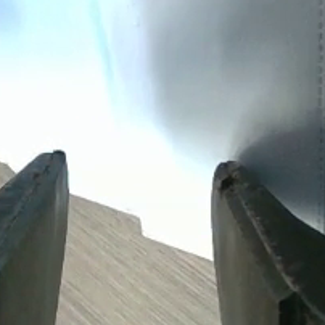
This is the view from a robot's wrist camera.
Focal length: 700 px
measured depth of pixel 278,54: 4.9 in
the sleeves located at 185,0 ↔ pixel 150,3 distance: 0.4 in
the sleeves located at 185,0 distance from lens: 5.3 in
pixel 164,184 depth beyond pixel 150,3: 1.2 in
